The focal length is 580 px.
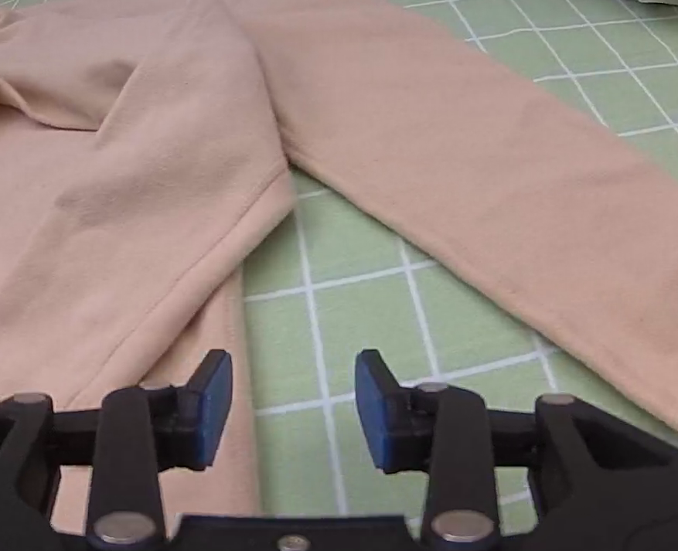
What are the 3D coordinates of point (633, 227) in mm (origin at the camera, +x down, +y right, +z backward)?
(-17, 122, -215)

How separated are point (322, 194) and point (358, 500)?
128 mm

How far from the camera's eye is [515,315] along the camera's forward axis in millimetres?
198

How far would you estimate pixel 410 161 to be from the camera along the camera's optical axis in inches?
9.73

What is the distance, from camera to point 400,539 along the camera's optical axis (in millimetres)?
58

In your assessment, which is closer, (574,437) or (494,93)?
(574,437)

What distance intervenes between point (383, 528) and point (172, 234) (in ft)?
0.623

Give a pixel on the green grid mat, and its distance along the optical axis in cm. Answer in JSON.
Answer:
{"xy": [674, 83], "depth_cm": 26.2}

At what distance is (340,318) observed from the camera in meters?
0.209

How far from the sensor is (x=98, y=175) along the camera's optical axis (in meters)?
0.230

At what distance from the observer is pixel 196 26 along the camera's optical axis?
259 mm

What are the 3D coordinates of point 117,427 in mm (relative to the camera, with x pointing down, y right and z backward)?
(23, -32, -78)

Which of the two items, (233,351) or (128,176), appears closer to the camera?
(233,351)

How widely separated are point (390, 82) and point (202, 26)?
0.099 metres

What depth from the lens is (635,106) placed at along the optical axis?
0.836 feet

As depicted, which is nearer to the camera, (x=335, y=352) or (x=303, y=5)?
(x=335, y=352)

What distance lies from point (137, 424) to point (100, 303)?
15.5 centimetres

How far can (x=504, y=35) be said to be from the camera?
0.296m
